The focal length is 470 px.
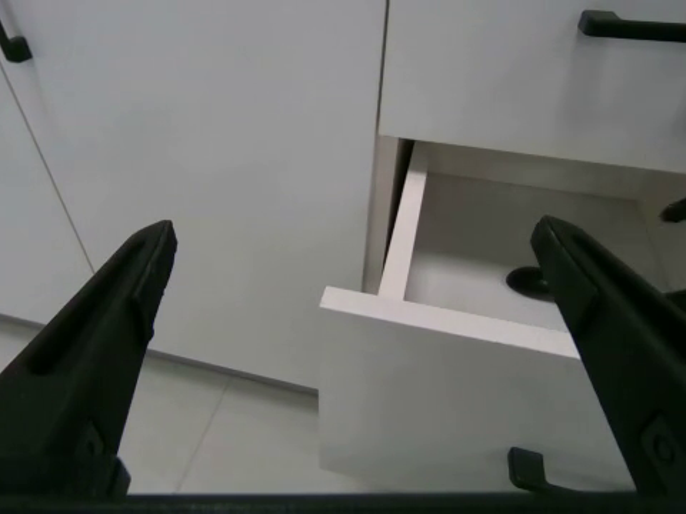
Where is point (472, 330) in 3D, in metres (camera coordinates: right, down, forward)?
(0.071, 0.040, 0.259)

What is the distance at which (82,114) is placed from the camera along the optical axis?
47.9 cm

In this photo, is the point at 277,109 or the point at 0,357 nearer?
the point at 277,109

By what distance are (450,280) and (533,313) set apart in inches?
3.68

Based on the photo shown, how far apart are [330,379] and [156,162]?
32.3 centimetres

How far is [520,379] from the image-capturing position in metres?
0.275

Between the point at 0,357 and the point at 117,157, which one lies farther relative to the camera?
the point at 0,357

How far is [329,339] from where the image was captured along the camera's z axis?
0.279m

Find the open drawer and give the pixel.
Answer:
(442,356)

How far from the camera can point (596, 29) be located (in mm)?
326

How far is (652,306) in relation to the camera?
94 millimetres

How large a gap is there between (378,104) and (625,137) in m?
0.201

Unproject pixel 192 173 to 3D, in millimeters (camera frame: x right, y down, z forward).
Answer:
(-160, -89, 494)

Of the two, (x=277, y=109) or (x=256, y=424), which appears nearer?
(x=277, y=109)

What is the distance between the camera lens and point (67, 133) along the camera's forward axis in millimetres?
498

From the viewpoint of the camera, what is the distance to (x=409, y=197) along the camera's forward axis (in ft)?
1.379

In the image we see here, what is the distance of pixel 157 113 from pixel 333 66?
0.615ft

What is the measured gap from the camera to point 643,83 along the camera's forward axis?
1.175 feet
